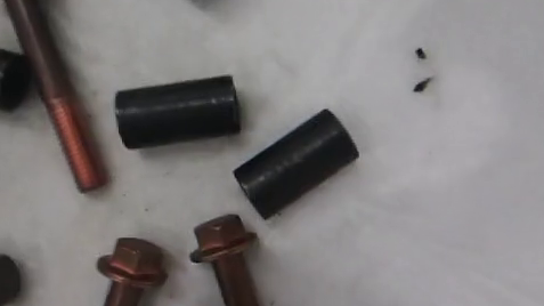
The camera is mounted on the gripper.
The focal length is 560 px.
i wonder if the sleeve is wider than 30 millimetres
No.
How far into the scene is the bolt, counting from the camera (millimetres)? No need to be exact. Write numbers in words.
One hundred fifty-six millimetres.
